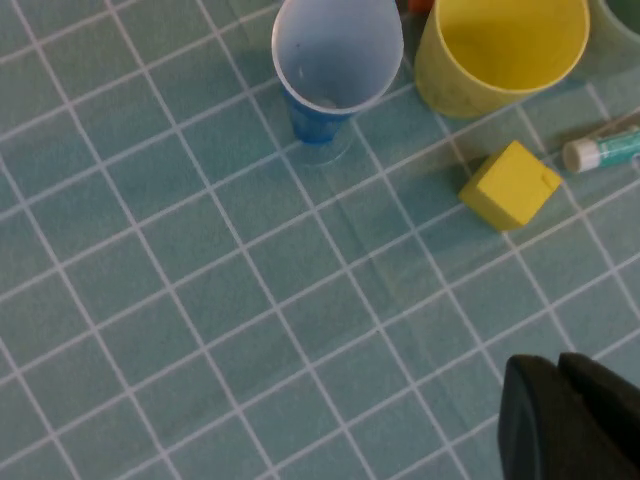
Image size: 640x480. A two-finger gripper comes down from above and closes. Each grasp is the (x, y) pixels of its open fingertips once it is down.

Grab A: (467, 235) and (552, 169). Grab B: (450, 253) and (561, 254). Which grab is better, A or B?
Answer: A

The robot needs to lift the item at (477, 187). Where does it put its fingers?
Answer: [[446, 204], [556, 198]]

